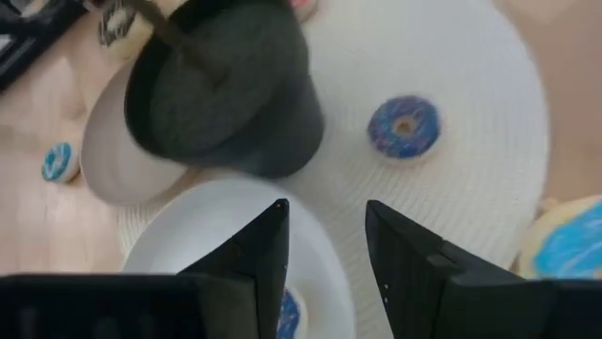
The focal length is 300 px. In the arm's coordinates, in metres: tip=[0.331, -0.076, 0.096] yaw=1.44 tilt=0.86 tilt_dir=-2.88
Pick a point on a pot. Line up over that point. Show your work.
Pot: pixel (226, 85)
Where the gripper would land: (381, 257)
Error right in the image ≈ -0.067 m
Error up in the image ≈ 0.092 m
Image right, in the arm's axes = (cos(yaw), sin(yaw)) = (cos(1.44), sin(1.44)) = (0.130, 0.991)
Image up, in the arm's axes = (-sin(yaw), cos(yaw)) = (-0.991, 0.130)
Move = error right × image right + error up × image up = -0.067 × (0.130, 0.991) + 0.092 × (-0.991, 0.130) = (-0.100, -0.054) m
New position = tip + move = (0.331, -0.076) + (-0.100, -0.054) = (0.231, -0.130) m
Length of the move = √((-0.100)² + (-0.054)²) = 0.114 m
Lined up already (within 0.02 m)? 0.114 ≥ 0.02, so no
